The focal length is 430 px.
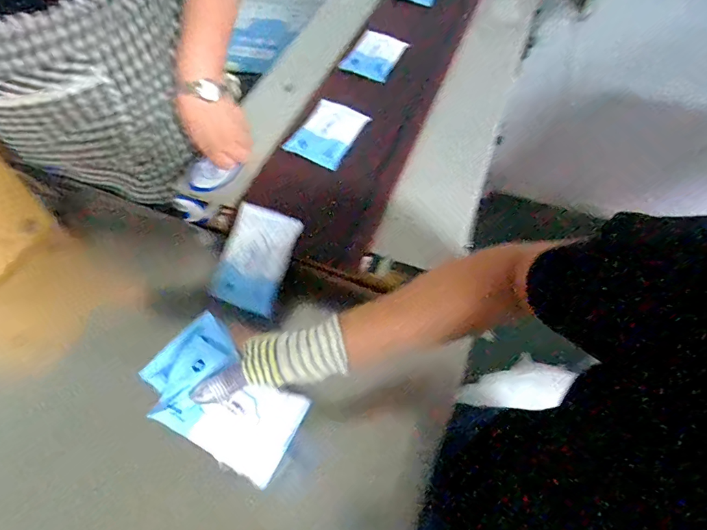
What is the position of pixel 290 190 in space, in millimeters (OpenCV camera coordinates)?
(-105, -123, 706)

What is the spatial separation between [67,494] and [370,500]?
56.8cm

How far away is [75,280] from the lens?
754 mm

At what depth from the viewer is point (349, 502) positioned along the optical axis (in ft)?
1.97

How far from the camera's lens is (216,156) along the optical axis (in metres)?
0.66

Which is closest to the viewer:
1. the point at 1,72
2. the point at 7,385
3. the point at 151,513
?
the point at 1,72

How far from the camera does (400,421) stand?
23.93 inches

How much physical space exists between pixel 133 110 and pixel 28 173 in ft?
0.72

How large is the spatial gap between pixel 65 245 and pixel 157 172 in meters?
0.22

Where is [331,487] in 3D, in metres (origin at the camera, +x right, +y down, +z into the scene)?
(-0.031, 0.315, 0.605)

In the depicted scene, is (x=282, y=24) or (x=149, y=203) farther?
(x=282, y=24)

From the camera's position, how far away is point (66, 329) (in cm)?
74.9

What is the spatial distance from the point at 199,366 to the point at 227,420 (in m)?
0.06

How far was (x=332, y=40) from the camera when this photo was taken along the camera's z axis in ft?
4.63

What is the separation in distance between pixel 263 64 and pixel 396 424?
4.326 feet

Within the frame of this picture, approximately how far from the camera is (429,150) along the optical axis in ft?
1.81

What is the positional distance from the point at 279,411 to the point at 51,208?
1.868 feet

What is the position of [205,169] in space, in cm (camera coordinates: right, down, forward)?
(-23.6, -15.2, 68.2)

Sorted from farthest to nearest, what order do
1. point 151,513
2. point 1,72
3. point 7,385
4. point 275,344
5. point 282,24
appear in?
1. point 282,24
2. point 151,513
3. point 7,385
4. point 1,72
5. point 275,344

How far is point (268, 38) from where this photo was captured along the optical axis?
1.46 m

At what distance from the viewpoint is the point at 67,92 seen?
0.56 meters

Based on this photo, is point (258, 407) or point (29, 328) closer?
point (258, 407)
